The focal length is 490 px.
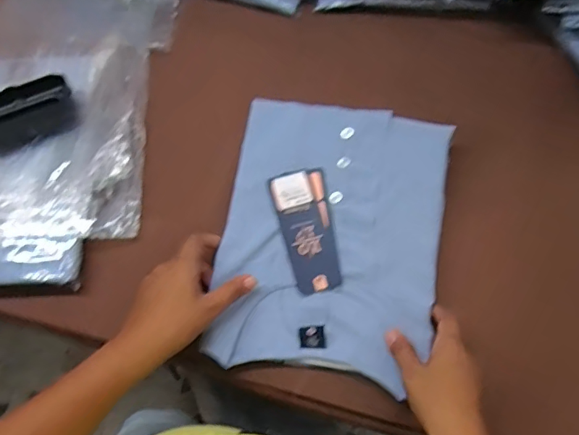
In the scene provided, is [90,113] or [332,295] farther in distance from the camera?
[90,113]

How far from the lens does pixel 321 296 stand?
1.547 feet

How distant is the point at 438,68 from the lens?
594 millimetres

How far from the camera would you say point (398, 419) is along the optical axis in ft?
1.50

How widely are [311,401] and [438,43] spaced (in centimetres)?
44.8

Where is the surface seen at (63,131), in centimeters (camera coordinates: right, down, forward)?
(-24.1, -9.2, 52.1)

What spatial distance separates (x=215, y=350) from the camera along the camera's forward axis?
0.45m

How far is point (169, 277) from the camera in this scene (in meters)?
0.43

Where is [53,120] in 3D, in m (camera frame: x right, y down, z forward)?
(-0.255, -0.104, 0.527)

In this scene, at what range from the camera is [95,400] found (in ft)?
1.26

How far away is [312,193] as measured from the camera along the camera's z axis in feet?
1.62

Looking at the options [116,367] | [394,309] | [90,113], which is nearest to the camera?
[116,367]

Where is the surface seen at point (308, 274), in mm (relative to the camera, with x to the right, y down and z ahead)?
(18, 56, 479)

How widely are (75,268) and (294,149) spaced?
250 millimetres

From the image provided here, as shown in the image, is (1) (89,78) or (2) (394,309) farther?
(1) (89,78)

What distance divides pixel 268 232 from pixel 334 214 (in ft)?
0.23

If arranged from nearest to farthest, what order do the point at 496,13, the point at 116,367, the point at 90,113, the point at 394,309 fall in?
the point at 116,367
the point at 394,309
the point at 90,113
the point at 496,13

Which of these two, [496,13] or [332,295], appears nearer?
[332,295]

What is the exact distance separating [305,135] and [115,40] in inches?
10.55

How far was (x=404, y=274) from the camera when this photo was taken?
18.76 inches

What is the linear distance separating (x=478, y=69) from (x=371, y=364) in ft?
1.22

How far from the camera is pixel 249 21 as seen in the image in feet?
1.97

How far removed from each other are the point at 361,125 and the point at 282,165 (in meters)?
0.09
